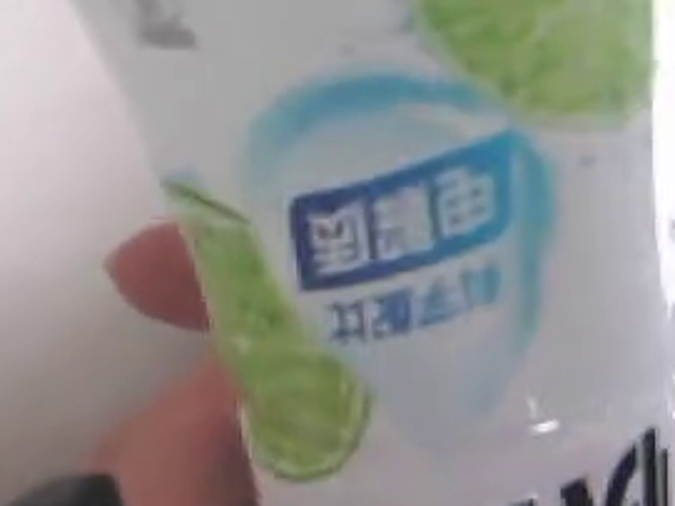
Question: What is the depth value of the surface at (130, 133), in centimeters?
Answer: It's 28.6 cm away.

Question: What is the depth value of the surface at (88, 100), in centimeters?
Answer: It's 27.5 cm away.

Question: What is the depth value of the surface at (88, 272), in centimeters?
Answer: It's 27.0 cm away.

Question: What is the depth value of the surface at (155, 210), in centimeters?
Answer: It's 29.1 cm away.

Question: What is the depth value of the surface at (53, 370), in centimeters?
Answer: It's 26.0 cm away.

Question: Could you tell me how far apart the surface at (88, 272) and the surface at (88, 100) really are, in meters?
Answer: About 0.037 m, straight-line.

